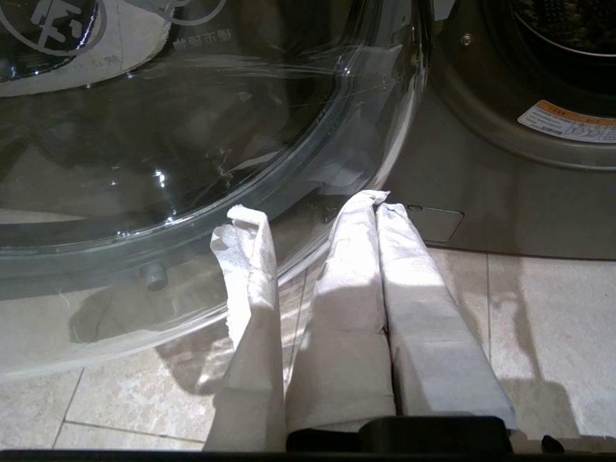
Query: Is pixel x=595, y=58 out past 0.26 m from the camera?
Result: yes
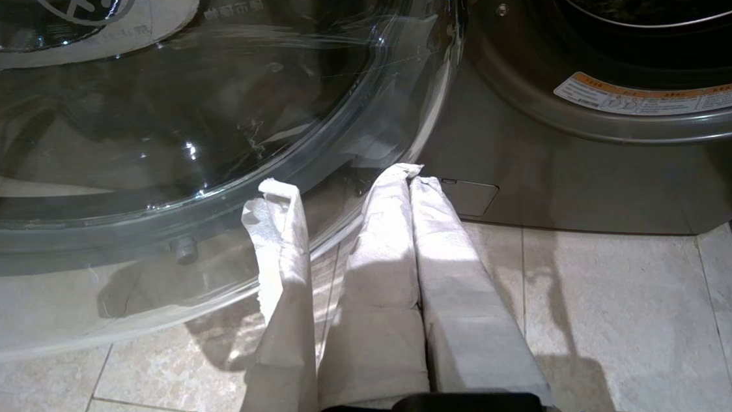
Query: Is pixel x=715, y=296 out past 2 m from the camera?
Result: no
